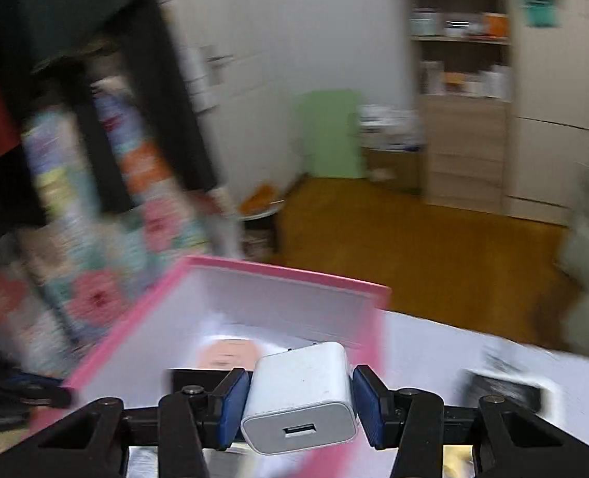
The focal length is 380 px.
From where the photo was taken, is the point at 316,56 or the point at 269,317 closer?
the point at 269,317

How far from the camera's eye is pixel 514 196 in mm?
1746

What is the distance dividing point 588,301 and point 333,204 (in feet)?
5.399

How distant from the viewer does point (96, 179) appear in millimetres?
921

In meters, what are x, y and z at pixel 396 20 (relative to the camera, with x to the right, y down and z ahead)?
(0.550, -1.224, 1.845)

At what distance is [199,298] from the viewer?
406mm

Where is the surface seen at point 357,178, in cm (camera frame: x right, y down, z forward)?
(40.0, -39.0, 244.5)

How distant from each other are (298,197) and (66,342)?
5.607 feet

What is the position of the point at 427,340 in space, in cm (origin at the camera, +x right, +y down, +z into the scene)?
(13.7, 10.2, 37.1)

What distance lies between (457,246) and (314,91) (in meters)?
1.287

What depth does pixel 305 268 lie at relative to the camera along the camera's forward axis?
1735mm

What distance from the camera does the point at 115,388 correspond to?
30.4cm

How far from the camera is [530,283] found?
139.2cm

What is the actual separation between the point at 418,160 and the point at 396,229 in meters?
0.439

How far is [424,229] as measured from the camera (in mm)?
1840

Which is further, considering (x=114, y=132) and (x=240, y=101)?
(x=240, y=101)

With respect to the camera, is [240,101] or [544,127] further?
[240,101]

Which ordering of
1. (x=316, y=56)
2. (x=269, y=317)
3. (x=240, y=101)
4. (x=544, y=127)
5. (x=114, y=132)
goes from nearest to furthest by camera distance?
1. (x=269, y=317)
2. (x=114, y=132)
3. (x=544, y=127)
4. (x=240, y=101)
5. (x=316, y=56)

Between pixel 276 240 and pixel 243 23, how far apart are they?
1.173 meters

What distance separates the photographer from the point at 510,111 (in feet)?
5.037

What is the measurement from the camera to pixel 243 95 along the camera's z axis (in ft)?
6.260

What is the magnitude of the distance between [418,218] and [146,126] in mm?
1403

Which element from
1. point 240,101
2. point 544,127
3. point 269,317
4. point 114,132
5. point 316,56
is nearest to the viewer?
point 269,317
